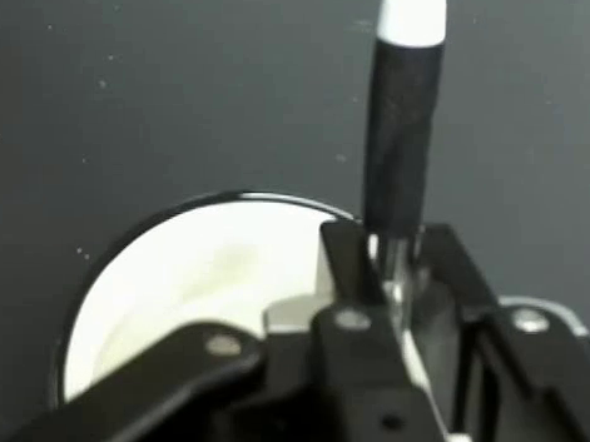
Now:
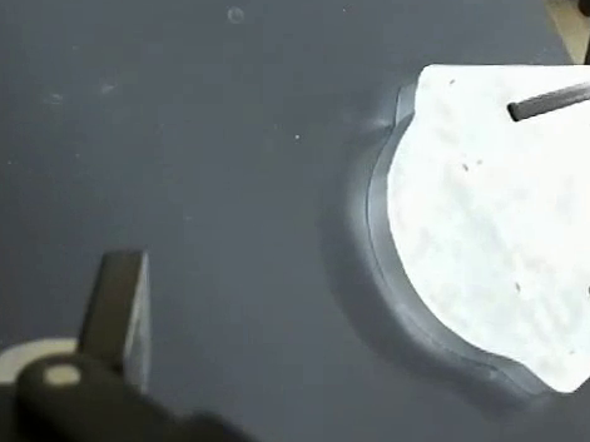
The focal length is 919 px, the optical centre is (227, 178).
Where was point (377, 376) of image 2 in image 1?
out of view
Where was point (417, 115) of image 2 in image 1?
out of view
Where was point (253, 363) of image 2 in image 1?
out of view
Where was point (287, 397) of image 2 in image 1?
out of view
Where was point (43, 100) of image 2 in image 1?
[352, 31]
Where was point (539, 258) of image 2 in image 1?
out of view
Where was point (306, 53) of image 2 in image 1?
out of view
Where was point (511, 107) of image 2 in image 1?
out of view
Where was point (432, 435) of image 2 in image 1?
out of view
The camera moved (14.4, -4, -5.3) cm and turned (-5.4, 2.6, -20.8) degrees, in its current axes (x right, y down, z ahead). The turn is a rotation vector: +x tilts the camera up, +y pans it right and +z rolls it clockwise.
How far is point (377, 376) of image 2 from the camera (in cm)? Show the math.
Match in image 1: out of view, so can't triangulate
Estimated depth ≈ 45.6 cm
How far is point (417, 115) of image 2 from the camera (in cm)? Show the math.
Match in image 1: out of view, so can't triangulate
Estimated depth ≈ 49.6 cm
